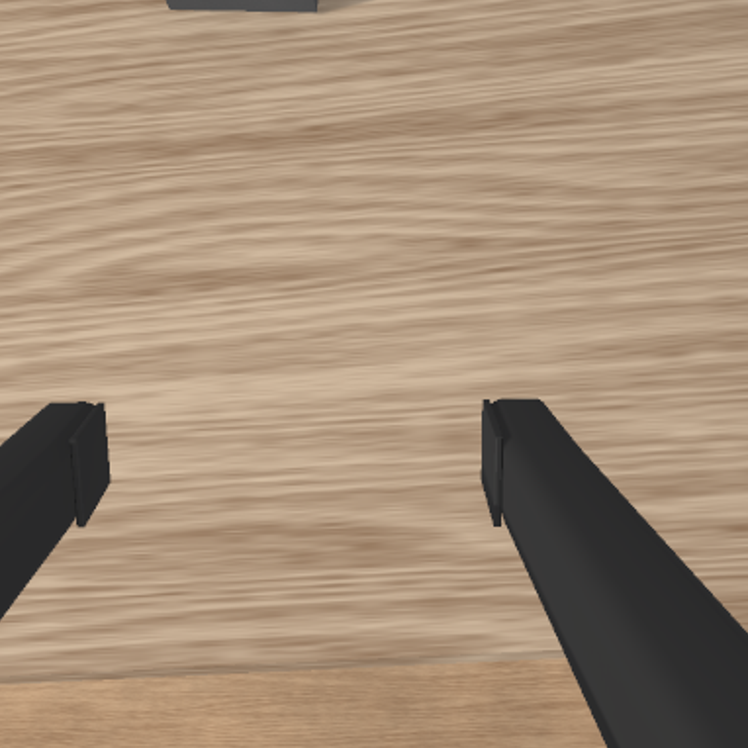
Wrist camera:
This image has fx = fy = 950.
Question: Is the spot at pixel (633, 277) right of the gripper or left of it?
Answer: right

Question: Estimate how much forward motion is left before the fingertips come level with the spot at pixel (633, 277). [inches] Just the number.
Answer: 4.4

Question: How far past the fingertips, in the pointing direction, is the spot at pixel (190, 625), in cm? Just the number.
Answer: 6.7

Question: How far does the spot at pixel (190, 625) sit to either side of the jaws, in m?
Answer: left by 0.032

